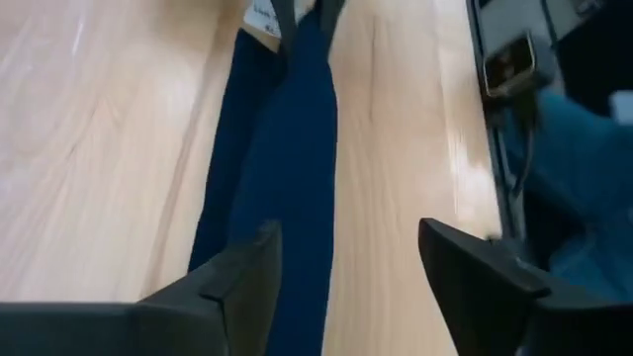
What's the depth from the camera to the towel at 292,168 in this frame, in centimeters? 19.3 cm
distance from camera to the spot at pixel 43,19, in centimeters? 17.6 cm
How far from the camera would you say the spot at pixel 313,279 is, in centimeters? 17.7 cm
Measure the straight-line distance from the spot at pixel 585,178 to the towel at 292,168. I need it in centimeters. 70.7 cm
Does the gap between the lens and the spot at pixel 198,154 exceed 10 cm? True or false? true
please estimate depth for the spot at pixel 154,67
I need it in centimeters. 19.0 cm
